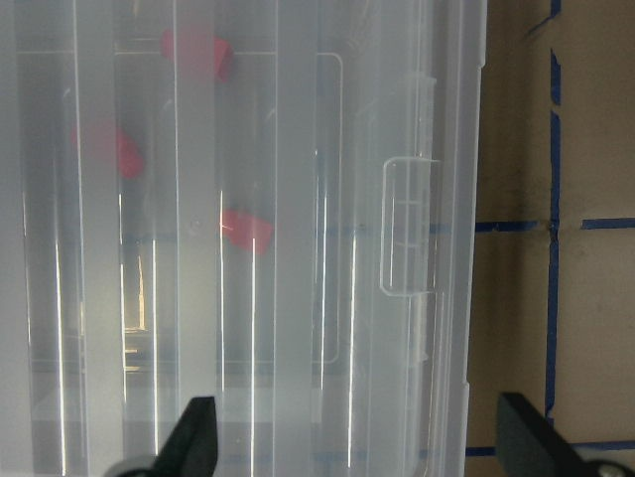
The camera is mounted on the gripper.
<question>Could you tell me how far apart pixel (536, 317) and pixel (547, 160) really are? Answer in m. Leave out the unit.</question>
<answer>0.162</answer>
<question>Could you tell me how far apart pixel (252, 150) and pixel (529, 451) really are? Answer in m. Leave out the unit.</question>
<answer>0.375</answer>
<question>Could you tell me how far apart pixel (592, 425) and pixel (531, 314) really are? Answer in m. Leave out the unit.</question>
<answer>0.142</answer>
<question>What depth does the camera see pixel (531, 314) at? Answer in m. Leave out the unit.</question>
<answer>0.476</answer>
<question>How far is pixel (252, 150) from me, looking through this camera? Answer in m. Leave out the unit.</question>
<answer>0.447</answer>
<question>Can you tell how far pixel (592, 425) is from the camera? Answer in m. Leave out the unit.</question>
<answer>0.488</answer>
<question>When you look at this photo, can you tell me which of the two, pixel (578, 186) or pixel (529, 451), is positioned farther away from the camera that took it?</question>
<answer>pixel (578, 186)</answer>
